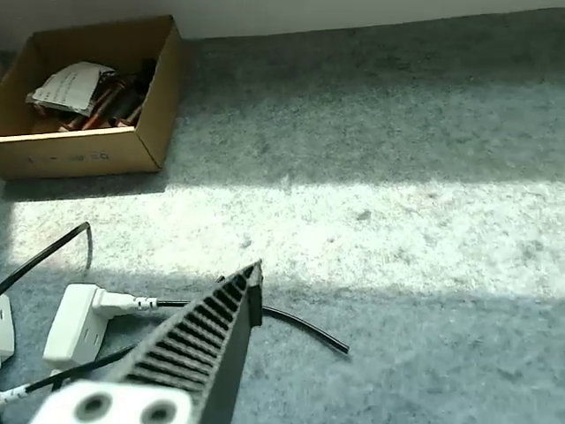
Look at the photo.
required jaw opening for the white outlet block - 3.0 centimeters
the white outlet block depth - 24.1 centimeters
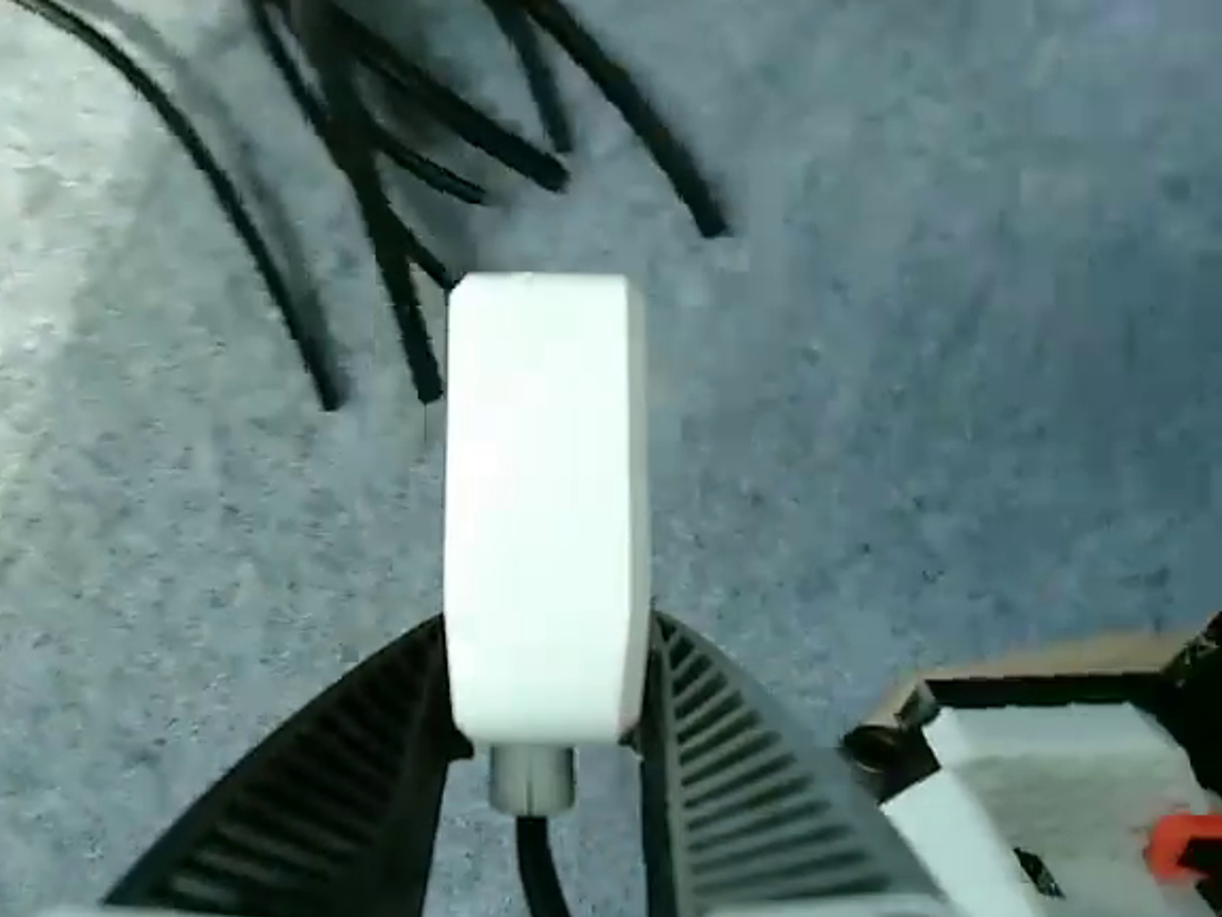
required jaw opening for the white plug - 2.3 centimeters
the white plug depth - 10.6 centimeters
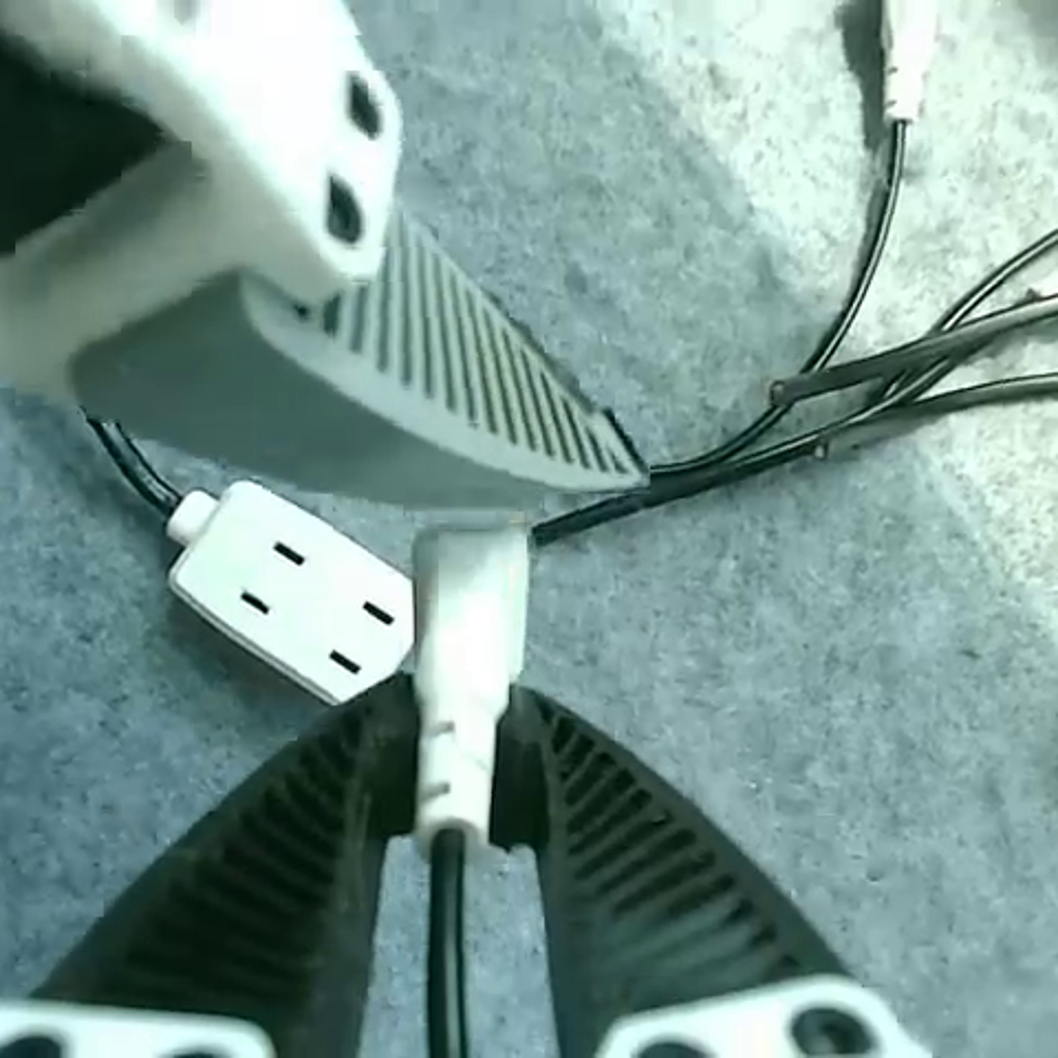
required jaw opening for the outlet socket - 2.9 centimeters
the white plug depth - 12.3 centimeters
